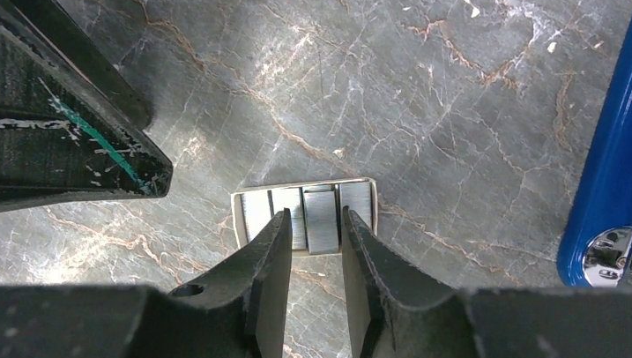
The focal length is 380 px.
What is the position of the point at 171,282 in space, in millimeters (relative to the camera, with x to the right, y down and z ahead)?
(-70, 50, 185)

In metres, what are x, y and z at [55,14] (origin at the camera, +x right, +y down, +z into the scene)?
(-0.093, -0.059, 0.135)

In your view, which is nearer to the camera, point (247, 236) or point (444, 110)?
point (444, 110)

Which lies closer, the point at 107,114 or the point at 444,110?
the point at 107,114

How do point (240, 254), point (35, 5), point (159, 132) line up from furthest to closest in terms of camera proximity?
1. point (159, 132)
2. point (35, 5)
3. point (240, 254)

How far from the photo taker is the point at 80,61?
0.476ft

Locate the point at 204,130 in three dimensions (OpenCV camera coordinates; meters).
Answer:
(-0.049, -0.021, 0.167)

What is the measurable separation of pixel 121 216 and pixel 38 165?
8.6cm

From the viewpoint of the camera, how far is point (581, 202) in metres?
0.146

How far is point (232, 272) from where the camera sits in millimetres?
87

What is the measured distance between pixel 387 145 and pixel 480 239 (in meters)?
0.055

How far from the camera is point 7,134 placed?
9.3cm

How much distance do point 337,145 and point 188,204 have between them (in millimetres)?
74

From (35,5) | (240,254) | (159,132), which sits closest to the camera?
(240,254)

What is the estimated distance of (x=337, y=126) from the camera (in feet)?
0.519

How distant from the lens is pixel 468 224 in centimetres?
15.8

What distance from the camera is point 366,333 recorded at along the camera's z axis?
7.7cm

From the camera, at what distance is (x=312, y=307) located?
0.579 feet

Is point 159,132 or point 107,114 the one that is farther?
point 159,132

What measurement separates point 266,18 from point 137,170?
0.080 metres

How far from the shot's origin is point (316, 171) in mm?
163

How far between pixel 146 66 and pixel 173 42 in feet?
0.053

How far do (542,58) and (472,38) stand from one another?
1.08 inches
